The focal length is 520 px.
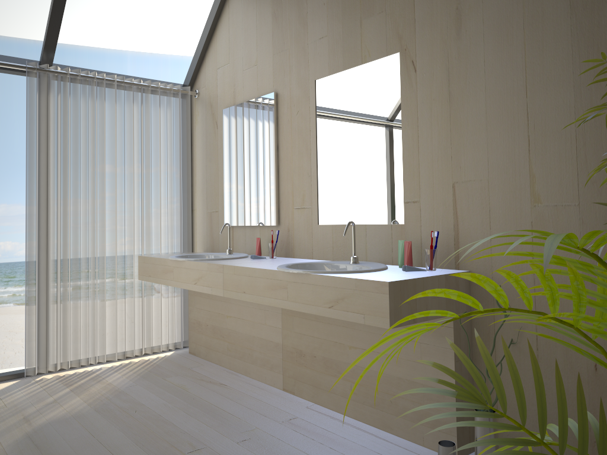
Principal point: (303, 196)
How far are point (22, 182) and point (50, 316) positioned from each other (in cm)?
1038

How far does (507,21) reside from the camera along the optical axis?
2181 mm

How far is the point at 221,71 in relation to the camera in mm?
3988

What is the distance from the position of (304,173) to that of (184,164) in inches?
54.7

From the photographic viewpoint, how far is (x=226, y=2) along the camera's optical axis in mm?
3949

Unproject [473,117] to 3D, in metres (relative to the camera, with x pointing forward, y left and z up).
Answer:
(2.30, -0.74, 0.34)

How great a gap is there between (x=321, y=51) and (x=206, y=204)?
164 cm

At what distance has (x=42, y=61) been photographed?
3626mm

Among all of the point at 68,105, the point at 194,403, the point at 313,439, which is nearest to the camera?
the point at 313,439

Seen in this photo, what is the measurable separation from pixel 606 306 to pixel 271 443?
6.70 ft

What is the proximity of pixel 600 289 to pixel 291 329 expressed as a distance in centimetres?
253

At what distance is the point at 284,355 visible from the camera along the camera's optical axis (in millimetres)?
3105

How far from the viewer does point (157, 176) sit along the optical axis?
13.2ft

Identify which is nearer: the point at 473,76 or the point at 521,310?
the point at 521,310

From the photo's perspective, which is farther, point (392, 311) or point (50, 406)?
point (50, 406)

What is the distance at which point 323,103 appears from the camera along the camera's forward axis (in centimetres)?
308

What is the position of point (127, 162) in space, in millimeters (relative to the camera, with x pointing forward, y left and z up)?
(3924, 1319, 254)

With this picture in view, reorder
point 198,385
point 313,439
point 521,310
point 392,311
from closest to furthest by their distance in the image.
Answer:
point 521,310, point 392,311, point 313,439, point 198,385

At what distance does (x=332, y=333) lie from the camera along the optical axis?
2.78 meters

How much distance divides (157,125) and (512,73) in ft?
8.98

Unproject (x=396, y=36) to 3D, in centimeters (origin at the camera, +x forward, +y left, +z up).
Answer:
(265, -47, 81)

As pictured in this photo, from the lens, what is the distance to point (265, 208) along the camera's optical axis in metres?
3.47
